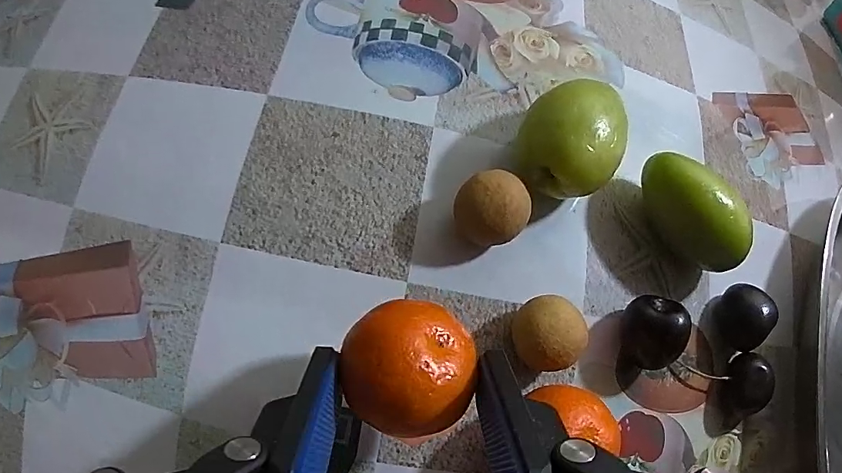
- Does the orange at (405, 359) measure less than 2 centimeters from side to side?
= No
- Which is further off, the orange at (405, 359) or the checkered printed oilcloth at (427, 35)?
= checkered printed oilcloth
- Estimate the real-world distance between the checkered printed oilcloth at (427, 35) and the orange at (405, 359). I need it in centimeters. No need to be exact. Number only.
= 14
